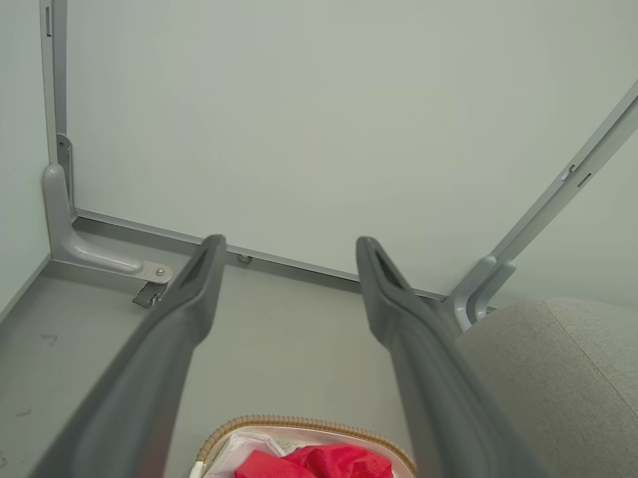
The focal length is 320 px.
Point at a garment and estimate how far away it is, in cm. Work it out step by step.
Position in the image: (323, 460)
Edge pixels: (246, 461), (389, 461)
Apparent size = 389 − 246 = 143 px
Real size ≈ 19.0 cm
Depth = focal length × real size ÷ apparent size = 320 × 19.0 ÷ 143 = 42.5 cm
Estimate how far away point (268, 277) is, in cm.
82.2
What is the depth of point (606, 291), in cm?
88.4
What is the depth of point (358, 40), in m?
0.505
